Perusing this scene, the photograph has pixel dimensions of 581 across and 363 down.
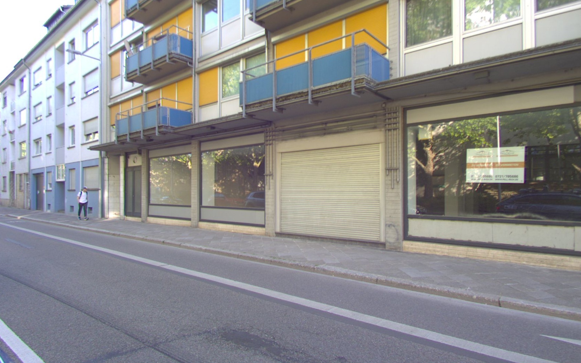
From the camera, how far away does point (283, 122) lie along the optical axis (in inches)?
414

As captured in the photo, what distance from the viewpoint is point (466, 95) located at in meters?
7.56

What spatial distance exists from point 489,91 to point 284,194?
581cm

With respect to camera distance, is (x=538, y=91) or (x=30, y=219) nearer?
(x=538, y=91)

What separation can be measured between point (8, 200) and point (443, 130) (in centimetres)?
3990

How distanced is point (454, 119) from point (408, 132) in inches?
39.1

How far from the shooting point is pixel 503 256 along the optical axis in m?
7.05

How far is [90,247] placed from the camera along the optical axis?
970 cm

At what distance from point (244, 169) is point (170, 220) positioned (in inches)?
281

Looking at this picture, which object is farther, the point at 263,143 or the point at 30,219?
the point at 30,219

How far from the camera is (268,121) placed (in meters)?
10.9

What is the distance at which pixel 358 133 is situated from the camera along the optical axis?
9.08m

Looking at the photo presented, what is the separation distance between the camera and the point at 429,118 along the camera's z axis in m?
8.01

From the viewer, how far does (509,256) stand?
6.95 meters

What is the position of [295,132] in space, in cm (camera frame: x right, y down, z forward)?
(14, -142, 1023)

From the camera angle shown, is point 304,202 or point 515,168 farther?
point 304,202

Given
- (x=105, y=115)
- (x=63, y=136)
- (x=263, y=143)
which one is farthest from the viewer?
(x=63, y=136)

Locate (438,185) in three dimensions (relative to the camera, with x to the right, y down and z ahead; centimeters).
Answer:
(739, 20, 1761)

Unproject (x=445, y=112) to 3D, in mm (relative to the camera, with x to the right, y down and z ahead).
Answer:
(3410, -1473, 7812)

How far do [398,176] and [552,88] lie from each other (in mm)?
3221

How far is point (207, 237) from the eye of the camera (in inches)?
427

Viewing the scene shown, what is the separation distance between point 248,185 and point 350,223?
495 inches

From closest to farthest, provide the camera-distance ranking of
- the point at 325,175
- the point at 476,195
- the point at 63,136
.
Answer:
the point at 325,175 → the point at 476,195 → the point at 63,136
